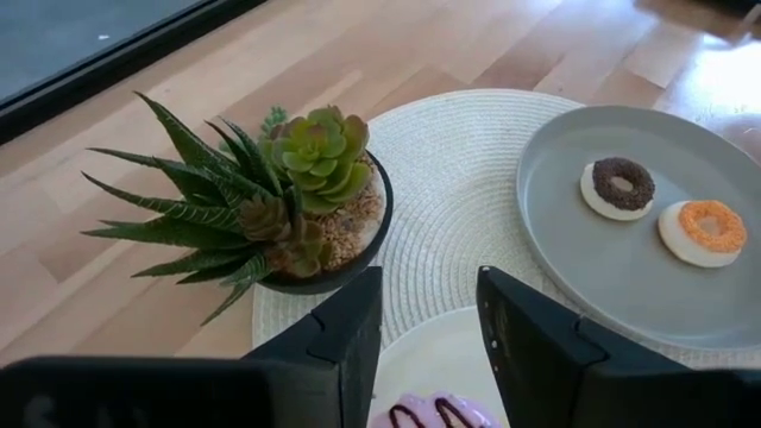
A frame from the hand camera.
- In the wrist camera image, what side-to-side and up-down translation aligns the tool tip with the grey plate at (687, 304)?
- 19 centimetres to the right; 8 centimetres down.
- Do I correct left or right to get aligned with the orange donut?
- Right.
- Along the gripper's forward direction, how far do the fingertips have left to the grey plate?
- About 12 centimetres.
